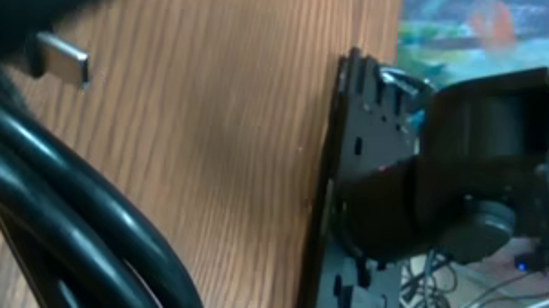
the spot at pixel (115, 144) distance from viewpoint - 37.2 centimeters
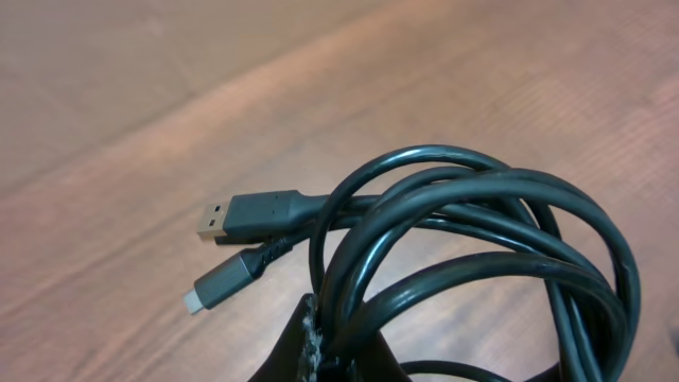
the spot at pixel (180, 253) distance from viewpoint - 38.5 centimeters
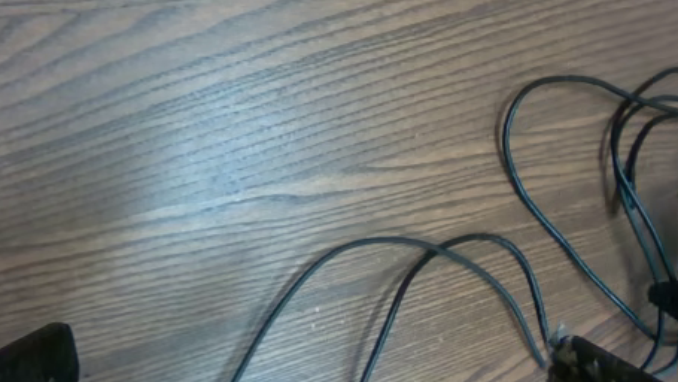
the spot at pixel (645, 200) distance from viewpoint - 43.3 centimeters
